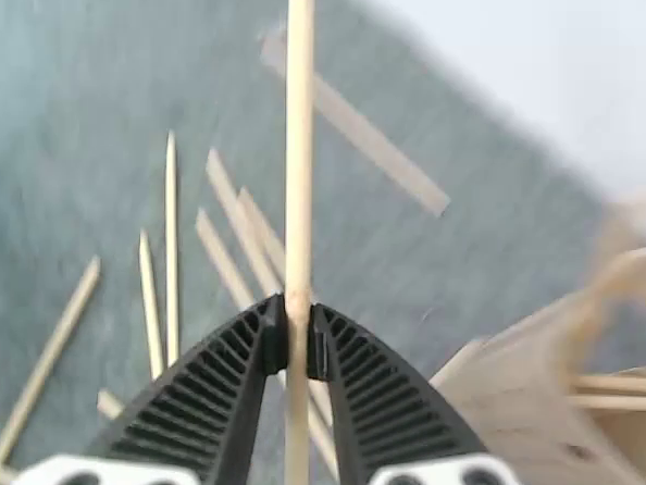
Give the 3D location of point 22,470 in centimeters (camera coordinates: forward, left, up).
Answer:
(27.2, 16.4, -12.5)

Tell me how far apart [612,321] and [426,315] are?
0.438 ft

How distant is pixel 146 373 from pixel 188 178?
5.35 inches

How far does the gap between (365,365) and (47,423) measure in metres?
0.25

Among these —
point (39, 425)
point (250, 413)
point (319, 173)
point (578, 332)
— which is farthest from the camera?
point (319, 173)

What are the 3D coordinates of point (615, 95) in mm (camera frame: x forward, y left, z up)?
(324, -195, 99)

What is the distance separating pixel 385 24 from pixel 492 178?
170 millimetres

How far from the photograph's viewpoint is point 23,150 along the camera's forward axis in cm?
34.9

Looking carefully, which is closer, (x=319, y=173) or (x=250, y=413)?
(x=250, y=413)

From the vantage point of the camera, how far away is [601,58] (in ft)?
1.04

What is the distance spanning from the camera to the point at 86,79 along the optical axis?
1.241ft

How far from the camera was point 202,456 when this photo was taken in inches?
3.23

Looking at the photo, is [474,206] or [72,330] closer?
[72,330]

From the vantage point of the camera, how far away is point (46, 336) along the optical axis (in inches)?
11.89

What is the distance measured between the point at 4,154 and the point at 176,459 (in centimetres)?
34.5

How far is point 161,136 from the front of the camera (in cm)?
36.5

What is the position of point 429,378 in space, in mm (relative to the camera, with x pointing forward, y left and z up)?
(312, -68, -87)

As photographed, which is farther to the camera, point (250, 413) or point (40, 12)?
point (40, 12)

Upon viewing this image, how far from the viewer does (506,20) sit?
0.35 metres

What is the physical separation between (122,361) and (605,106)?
1.172 feet

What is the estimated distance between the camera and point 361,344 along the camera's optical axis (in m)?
0.12

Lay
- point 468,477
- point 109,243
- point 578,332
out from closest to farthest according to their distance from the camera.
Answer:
point 468,477 < point 578,332 < point 109,243

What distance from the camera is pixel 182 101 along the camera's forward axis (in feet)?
1.24
